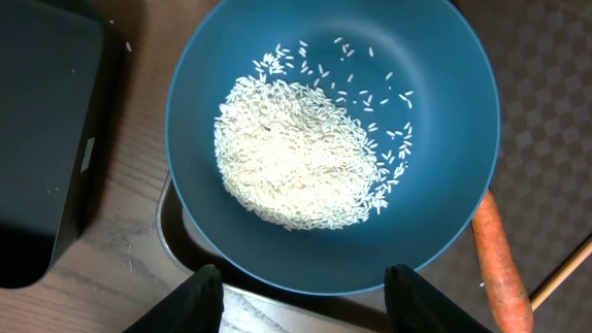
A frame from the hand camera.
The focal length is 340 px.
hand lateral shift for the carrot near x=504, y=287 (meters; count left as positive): -0.152
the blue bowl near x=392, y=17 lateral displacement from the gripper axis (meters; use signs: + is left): -0.057
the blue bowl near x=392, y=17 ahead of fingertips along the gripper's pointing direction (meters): 0.165
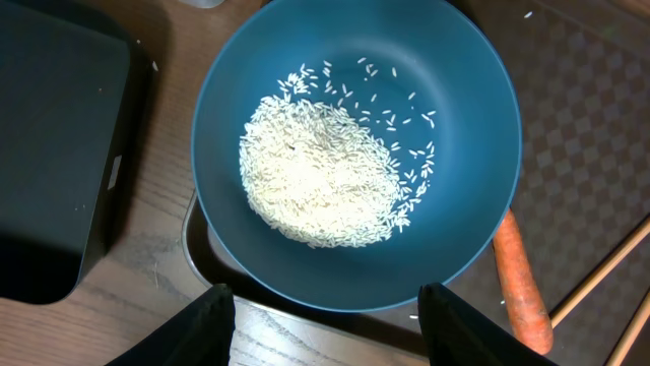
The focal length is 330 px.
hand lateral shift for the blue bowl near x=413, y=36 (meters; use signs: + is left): -0.057
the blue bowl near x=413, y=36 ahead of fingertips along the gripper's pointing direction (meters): 0.166
